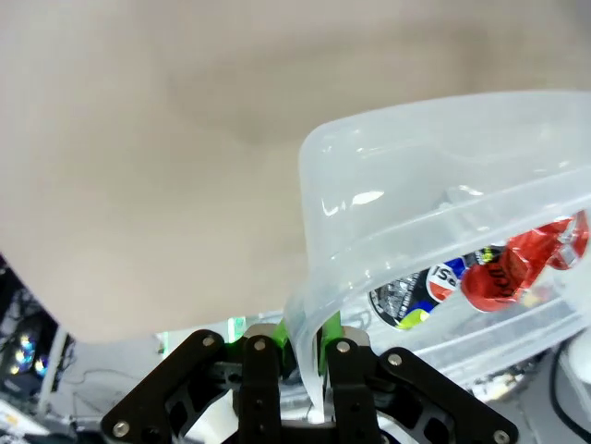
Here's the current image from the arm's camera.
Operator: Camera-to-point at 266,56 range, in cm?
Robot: 26.5 cm.
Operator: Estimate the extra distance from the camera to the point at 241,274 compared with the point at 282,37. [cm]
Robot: 16.2 cm.
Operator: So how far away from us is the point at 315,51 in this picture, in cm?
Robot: 26.7 cm.
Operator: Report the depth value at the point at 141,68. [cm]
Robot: 25.1 cm.
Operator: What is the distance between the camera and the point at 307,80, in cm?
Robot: 28.3 cm.
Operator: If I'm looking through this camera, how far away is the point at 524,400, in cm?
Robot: 185.2 cm.
